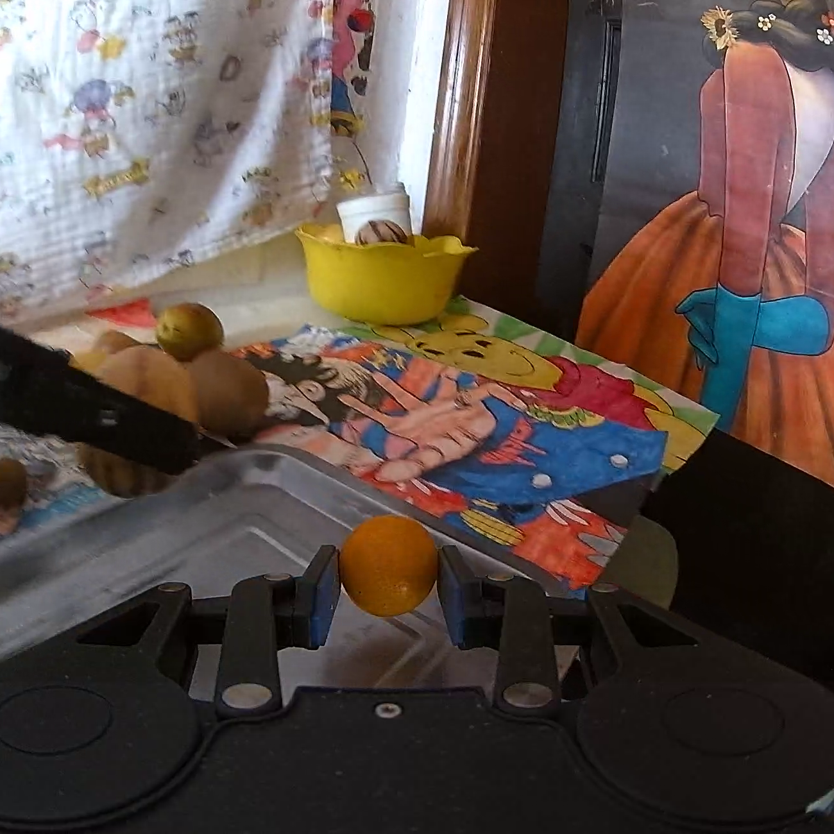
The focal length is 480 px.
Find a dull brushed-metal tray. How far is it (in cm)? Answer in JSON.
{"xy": [249, 510], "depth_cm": 22.9}
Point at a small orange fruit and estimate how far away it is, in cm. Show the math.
Location: (388, 557)
Edge pixels: (388, 516), (388, 616)
Size in pixels = 616 - 516 = 100 px
Actual size: about 2.9 cm
Distance from the camera = focal length * actual size / size in pixels = 480 * 2.9 / 100 = 13.9 cm
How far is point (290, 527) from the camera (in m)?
0.222
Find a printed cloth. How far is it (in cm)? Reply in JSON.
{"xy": [85, 149], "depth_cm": 32.0}
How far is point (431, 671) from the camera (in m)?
0.157
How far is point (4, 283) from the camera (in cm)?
32.4
